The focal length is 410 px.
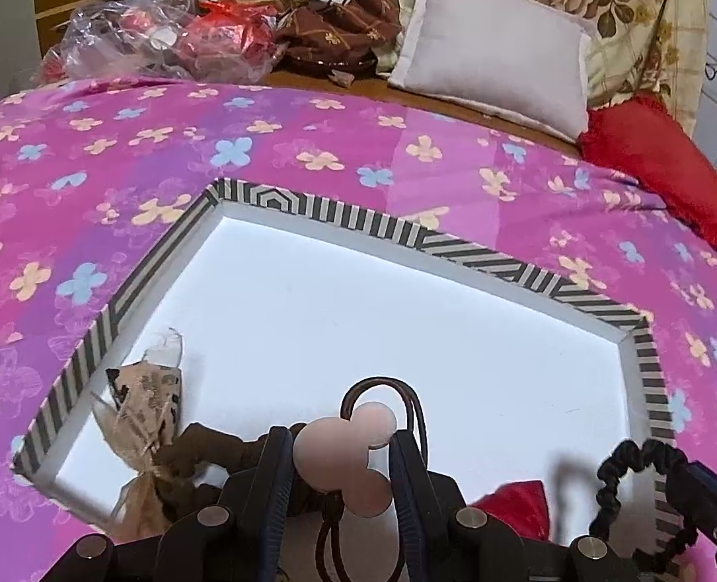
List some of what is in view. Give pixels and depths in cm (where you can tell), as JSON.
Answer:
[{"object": "flowered bedspread", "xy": [279, 139], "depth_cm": 40.0}, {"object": "brown bow", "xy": [147, 403], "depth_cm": 15.7}, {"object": "pink hair tie", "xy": [345, 462]}, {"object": "tray", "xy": [318, 310], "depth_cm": 24.6}]

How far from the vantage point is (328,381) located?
214mm

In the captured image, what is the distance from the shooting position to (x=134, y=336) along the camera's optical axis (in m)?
0.206

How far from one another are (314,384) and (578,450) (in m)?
0.164

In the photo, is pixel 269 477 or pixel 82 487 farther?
pixel 82 487

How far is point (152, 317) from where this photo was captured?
22.0 cm

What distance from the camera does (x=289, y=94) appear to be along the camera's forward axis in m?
0.506

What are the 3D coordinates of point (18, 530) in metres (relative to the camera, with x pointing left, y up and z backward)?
(0.172, -0.113, -0.123)

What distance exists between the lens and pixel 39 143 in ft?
1.156

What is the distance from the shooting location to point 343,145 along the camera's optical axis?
409 millimetres

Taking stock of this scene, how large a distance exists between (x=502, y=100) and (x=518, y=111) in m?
0.038

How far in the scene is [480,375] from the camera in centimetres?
23.3

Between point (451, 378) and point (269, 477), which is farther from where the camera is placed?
point (451, 378)

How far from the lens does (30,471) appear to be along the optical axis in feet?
0.413

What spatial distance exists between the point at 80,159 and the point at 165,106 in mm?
153

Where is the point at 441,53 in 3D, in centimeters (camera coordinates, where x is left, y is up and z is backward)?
(-15.7, 44.8, -66.1)

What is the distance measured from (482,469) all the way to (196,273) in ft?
0.684

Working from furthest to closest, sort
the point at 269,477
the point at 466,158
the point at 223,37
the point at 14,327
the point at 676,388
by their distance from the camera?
the point at 223,37
the point at 466,158
the point at 676,388
the point at 14,327
the point at 269,477
